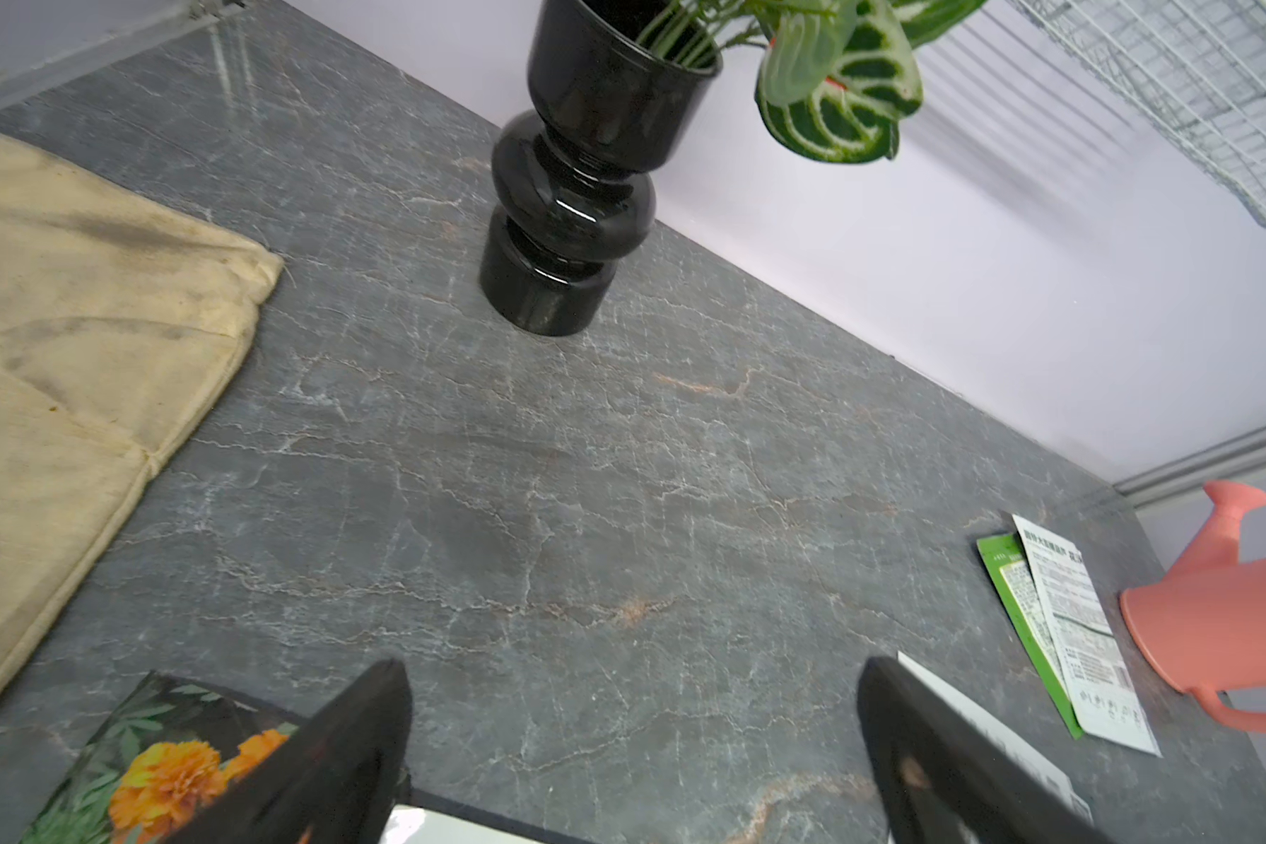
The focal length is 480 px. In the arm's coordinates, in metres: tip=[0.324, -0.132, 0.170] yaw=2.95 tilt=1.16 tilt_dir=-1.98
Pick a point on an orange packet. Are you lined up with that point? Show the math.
Orange packet: at (160, 772)
Going straight down, the gripper lands at: (468, 746)
Error right in the picture ≈ -0.104 m
Error up in the picture ≈ -0.010 m
Picture right, in the arm's axes = (cos(yaw), sin(yaw)) = (cos(2.95), sin(2.95)) = (-0.982, 0.190)
Picture up, in the arm's axes = (-sin(yaw), cos(yaw)) = (-0.190, -0.982)
Move = error right × picture right + error up × picture up = -0.104 × (-0.982, 0.190) + (-0.010) × (-0.190, -0.982) = (0.104, -0.010) m
Target = tip + move = (0.324, -0.132) + (0.104, -0.010) = (0.428, -0.142) m
Length of the move = √(0.104² + (-0.010)²) = 0.104 m
Lined up (within 0.02 m)? 0.104 ≥ 0.02, so no
